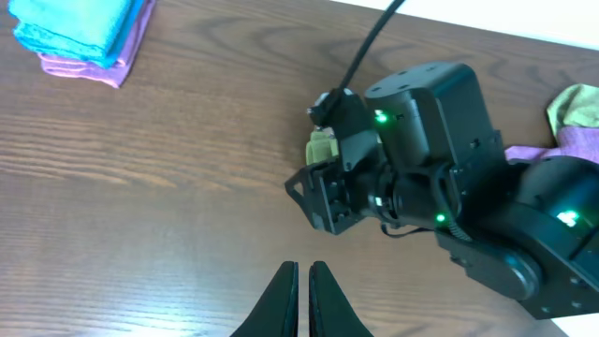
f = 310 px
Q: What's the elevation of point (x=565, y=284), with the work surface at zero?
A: Approx. 30.8 cm
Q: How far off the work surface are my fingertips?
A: Approx. 33.8 cm
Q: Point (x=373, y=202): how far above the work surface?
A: Approx. 19.8 cm
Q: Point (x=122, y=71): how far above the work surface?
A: Approx. 1.6 cm
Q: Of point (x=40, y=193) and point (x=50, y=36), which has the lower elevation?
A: Point (x=40, y=193)
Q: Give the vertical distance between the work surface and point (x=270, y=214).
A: Approx. 0.0 cm
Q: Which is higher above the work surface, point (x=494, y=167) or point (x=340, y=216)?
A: Point (x=494, y=167)
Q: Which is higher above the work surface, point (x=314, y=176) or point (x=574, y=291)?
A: Point (x=574, y=291)
